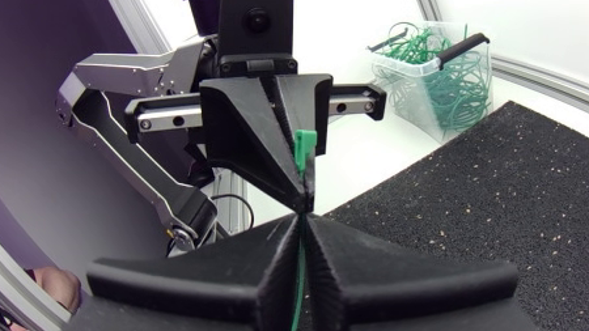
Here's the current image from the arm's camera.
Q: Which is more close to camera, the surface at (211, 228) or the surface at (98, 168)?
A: the surface at (211, 228)
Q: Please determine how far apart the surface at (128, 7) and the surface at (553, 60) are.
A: 98.4 cm
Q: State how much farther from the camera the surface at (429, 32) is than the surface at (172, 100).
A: 39.2 cm
